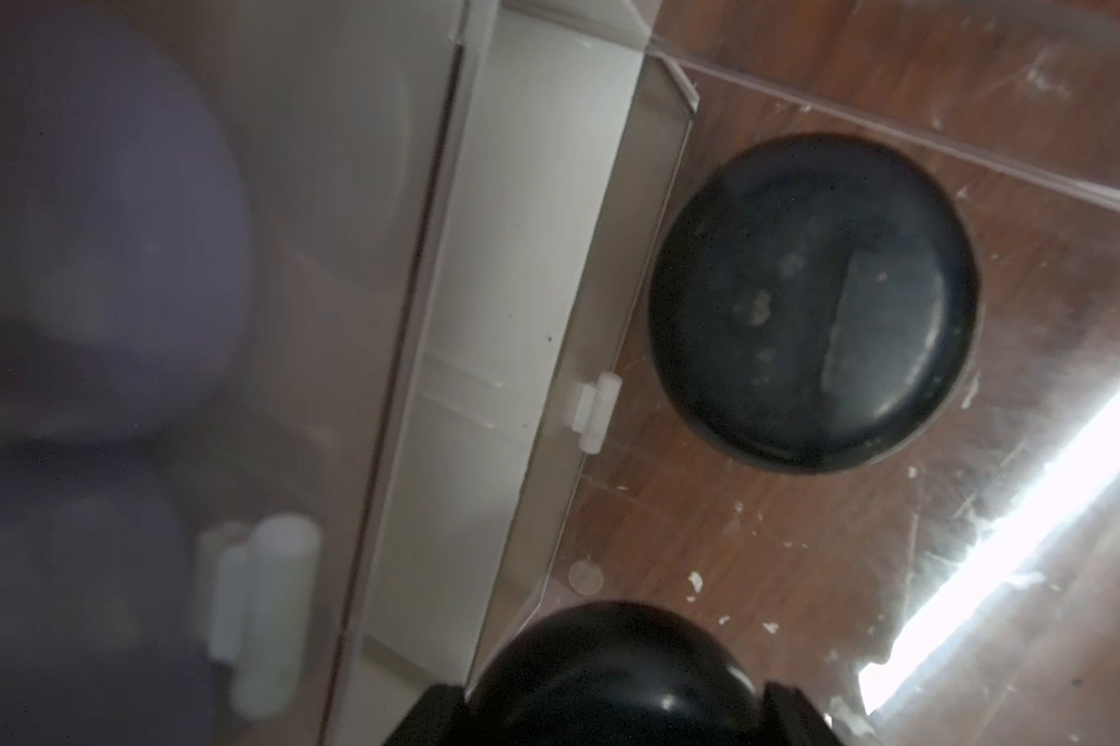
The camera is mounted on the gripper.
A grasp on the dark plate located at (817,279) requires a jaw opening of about 0.047 m.
